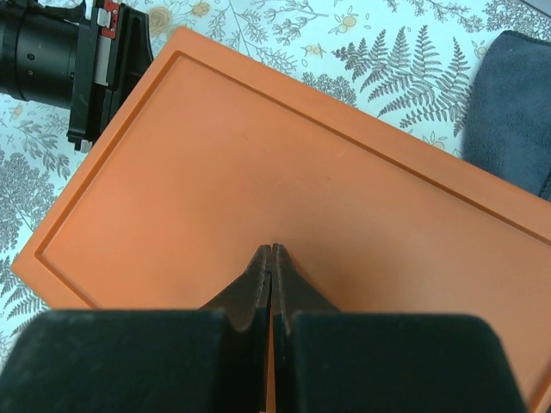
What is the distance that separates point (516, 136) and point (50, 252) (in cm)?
33.4

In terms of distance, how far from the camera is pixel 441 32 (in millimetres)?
310

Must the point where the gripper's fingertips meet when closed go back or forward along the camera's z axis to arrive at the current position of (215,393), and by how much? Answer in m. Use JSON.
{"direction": "back", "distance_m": 0.116}

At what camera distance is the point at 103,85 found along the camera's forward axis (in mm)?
217

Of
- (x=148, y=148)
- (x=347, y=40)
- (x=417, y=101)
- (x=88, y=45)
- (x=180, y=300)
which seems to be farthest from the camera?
(x=347, y=40)

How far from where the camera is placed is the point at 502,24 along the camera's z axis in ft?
0.982

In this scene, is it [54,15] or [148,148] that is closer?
[148,148]

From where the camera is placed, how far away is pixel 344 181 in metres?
0.151

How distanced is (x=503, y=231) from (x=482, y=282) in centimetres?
2.2

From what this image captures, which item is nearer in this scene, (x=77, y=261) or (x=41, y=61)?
(x=77, y=261)

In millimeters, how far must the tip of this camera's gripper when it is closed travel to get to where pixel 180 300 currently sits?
49

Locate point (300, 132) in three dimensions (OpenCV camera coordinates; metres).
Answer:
(0.011, -0.037, 0.161)

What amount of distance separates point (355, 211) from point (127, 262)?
112 millimetres

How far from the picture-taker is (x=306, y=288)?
0.310 ft

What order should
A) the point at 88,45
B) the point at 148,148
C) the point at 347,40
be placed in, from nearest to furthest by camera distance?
the point at 148,148 < the point at 88,45 < the point at 347,40

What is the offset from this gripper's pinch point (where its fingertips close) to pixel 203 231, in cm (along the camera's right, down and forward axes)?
(-3.3, -0.9, 1.1)

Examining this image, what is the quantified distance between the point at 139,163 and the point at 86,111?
74mm

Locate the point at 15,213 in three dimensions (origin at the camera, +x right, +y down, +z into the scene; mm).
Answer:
(-287, 4, 368)

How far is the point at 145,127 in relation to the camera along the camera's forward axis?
18.0cm

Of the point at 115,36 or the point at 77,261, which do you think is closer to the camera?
the point at 77,261

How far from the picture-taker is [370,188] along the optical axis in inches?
5.81

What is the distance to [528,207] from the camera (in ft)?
0.429

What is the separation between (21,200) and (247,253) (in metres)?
0.346

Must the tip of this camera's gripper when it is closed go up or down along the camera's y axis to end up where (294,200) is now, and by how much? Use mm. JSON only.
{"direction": "up", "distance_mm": 24}

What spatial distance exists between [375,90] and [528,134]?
5.04 inches

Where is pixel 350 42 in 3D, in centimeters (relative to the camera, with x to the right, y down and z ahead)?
(7.3, -16.3, 32.7)

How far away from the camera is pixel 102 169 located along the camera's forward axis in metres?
0.181
